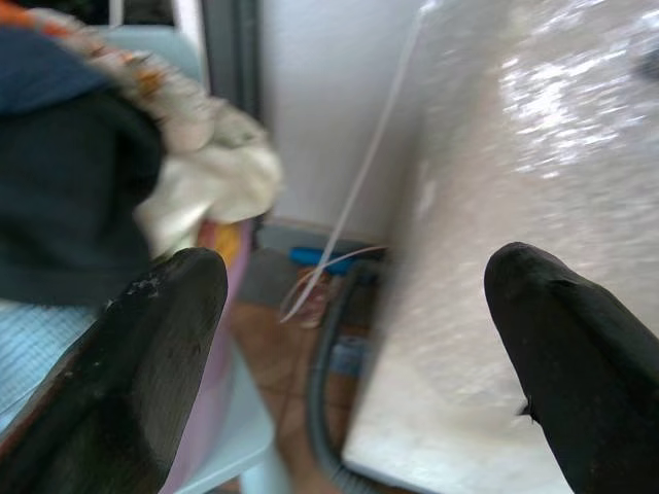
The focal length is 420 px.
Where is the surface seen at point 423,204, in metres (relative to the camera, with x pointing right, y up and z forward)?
(0.067, 0.031, 0.308)

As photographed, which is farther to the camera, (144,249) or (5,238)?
(144,249)

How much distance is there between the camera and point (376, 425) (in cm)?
55.3

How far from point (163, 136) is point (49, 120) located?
0.089 m

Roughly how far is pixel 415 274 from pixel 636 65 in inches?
7.43

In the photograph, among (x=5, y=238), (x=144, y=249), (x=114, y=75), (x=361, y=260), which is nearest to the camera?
(x=5, y=238)

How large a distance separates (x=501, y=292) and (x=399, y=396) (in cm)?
42.1

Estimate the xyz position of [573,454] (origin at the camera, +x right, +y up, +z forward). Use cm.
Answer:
(4.1, -3.6, 7.1)

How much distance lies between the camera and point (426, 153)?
0.304 m

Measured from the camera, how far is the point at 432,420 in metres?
0.493

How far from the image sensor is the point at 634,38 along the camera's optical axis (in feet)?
0.610

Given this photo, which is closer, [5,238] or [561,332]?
[561,332]

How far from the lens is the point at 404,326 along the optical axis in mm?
354

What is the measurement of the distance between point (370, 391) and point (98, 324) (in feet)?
1.577

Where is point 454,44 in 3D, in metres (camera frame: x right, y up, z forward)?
(0.067, 0.111, 0.229)

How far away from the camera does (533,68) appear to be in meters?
0.206

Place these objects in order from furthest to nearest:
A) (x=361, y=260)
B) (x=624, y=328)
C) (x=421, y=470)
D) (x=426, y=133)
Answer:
(x=361, y=260) > (x=421, y=470) > (x=426, y=133) > (x=624, y=328)

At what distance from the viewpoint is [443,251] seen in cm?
29.4

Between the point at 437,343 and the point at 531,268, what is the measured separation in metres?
0.260

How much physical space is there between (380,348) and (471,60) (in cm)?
30.2

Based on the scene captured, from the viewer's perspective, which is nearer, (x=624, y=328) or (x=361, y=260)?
(x=624, y=328)

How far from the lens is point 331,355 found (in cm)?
87.1

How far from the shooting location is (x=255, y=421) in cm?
51.5
